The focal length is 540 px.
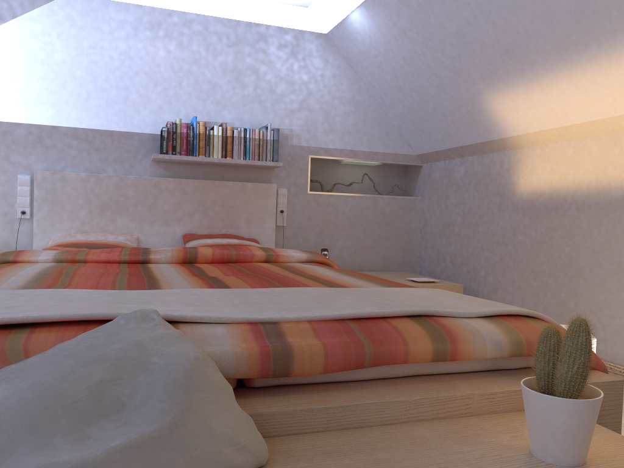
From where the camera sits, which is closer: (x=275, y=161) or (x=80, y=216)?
(x=80, y=216)

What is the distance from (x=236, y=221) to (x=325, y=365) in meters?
2.88

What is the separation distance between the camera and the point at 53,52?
3.64 m

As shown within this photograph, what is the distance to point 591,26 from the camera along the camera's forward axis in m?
2.47

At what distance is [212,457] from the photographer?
835 millimetres

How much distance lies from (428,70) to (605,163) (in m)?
1.30

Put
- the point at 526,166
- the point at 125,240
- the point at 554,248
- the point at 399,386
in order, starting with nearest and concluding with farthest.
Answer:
the point at 399,386, the point at 554,248, the point at 526,166, the point at 125,240

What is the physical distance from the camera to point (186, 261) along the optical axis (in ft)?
9.43

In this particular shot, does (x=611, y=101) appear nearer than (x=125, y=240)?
Yes

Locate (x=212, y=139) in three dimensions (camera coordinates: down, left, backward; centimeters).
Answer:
(-67, 70, -382)

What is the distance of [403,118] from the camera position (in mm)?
4308

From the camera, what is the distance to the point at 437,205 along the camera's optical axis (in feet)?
14.4

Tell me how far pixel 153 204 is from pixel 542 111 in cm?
258

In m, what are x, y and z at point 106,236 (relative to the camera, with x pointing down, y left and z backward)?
(0.02, 1.39, -3.64)

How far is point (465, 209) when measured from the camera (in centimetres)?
401

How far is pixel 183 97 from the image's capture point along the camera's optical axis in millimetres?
3931

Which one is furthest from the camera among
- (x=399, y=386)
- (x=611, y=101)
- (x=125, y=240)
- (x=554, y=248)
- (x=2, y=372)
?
(x=125, y=240)

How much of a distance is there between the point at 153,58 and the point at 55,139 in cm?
88

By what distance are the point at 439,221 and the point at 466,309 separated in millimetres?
2907

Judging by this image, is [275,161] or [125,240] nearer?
[125,240]

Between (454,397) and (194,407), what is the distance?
623 mm

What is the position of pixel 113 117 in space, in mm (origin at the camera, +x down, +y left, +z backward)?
(-816, 1391, -3779)

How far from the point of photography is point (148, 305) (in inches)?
52.7
